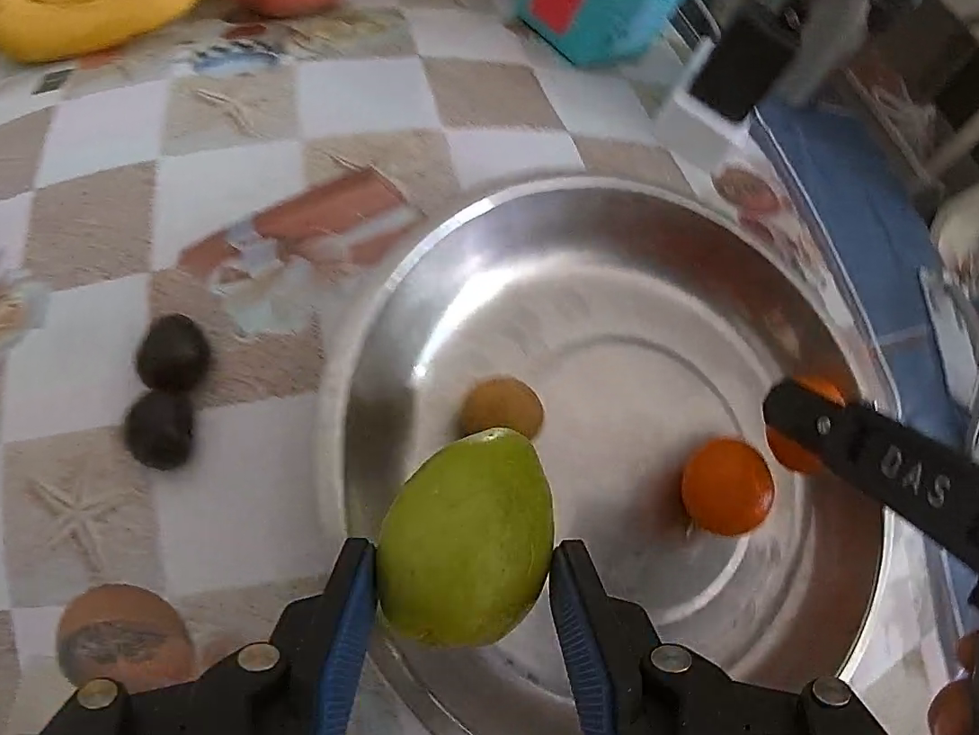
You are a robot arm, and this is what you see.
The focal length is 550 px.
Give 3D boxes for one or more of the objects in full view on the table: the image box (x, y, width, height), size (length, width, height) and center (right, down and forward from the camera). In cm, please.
dark purple fruit: [124, 390, 70, 81]; [2.4, 2.2, 1.9]; [-10.6, 2.1, 15.6] cm
dark purple fruit: [136, 314, 74, 79]; [2.6, 2.5, 1.7]; [-10.6, -0.4, 16.7] cm

